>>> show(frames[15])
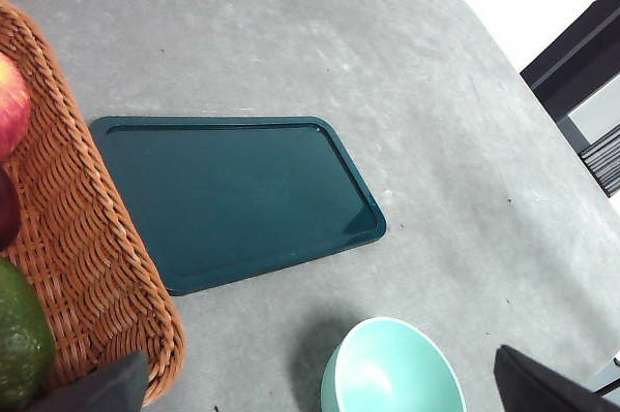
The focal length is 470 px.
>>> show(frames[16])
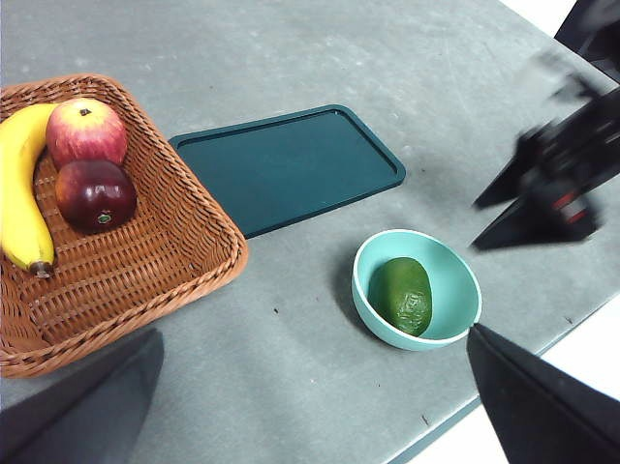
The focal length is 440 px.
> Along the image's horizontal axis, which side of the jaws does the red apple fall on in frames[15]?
left
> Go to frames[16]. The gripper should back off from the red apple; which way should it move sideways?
right
